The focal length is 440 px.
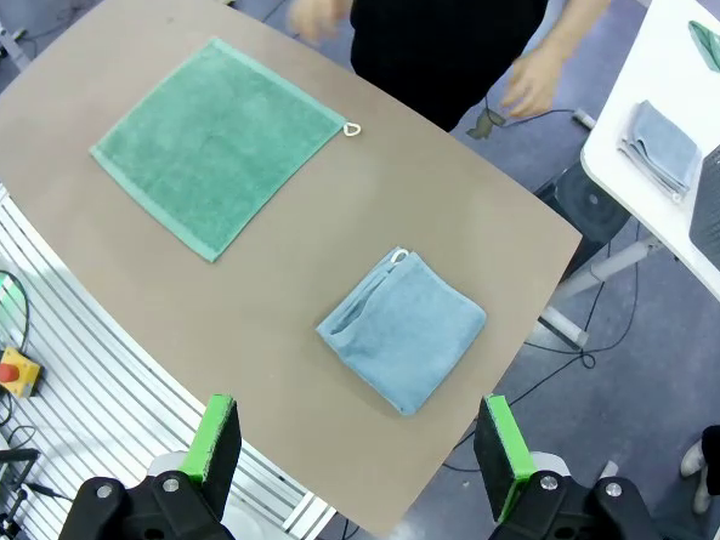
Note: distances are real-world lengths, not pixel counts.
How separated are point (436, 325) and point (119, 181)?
1.899 feet

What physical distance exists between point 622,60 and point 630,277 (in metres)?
1.389

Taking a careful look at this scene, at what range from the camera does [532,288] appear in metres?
0.672

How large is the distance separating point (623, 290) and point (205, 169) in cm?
167.9

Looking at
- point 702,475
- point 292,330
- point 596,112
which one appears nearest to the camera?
point 292,330

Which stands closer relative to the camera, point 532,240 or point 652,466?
point 532,240

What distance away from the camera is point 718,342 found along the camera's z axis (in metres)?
1.592

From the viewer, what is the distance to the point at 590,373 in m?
1.521

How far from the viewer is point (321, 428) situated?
58.9 cm

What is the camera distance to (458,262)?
674 millimetres

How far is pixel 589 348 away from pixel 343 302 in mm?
1333

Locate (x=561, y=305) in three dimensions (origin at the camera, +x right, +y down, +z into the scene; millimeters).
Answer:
(787, 134, 1590)

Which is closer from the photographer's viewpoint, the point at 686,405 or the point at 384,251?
the point at 384,251

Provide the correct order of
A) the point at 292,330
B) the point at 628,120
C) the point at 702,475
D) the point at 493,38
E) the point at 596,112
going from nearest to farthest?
the point at 292,330
the point at 493,38
the point at 628,120
the point at 702,475
the point at 596,112

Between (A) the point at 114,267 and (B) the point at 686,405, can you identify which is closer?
(A) the point at 114,267

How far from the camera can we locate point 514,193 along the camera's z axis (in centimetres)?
71.9

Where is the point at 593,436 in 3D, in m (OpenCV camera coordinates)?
(0.904, 0.639, 1.450)

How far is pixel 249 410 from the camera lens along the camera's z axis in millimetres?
588

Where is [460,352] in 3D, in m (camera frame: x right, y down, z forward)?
(0.143, 0.117, 0.607)

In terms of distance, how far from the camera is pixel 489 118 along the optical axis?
71.37 inches

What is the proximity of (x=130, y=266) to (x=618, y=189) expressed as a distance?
0.892m

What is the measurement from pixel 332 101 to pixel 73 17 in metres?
2.373

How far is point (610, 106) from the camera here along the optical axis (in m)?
0.810
